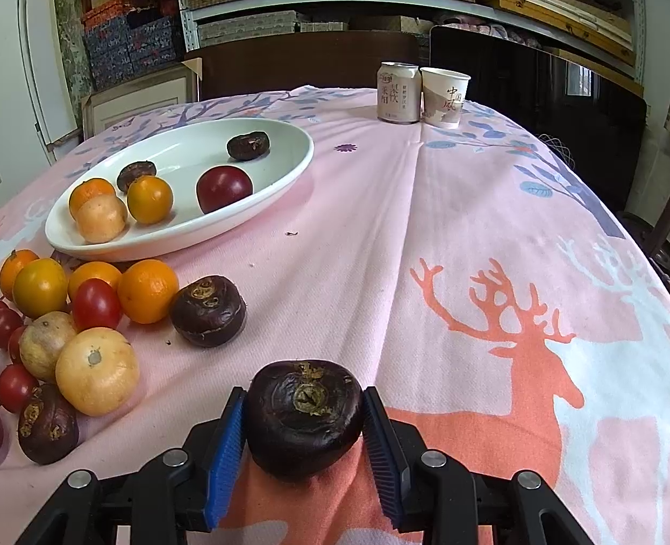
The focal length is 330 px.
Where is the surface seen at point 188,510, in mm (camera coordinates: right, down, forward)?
(-32, 52, 54)

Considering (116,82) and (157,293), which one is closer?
(157,293)

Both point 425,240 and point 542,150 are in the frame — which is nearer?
point 425,240

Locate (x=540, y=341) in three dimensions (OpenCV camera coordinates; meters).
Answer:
(0.113, 0.034, 0.154)

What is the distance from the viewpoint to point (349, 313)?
17.0cm

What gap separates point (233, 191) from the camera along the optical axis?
21.0 cm

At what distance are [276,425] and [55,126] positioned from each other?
5.668ft

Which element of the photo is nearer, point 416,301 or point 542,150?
point 416,301

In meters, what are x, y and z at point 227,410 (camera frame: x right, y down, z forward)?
(-0.035, 0.045, 0.097)

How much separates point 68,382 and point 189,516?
0.334ft

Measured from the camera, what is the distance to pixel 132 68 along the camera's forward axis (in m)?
1.125

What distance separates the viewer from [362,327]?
6.40 inches

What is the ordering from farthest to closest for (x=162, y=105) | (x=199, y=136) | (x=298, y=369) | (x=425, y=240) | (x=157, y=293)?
(x=162, y=105) > (x=199, y=136) > (x=425, y=240) > (x=157, y=293) > (x=298, y=369)

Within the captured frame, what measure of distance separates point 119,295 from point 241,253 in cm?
8.5

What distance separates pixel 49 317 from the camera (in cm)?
12.6

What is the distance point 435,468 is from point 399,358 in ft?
0.260

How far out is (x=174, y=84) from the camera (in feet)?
3.518

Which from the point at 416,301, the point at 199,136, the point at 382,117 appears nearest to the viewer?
the point at 416,301

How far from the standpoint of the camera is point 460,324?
164 mm

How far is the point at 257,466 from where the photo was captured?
0.108 meters

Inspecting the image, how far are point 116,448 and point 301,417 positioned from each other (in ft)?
0.297

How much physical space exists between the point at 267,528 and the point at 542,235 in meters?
0.257

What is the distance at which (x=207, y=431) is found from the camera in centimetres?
8.5
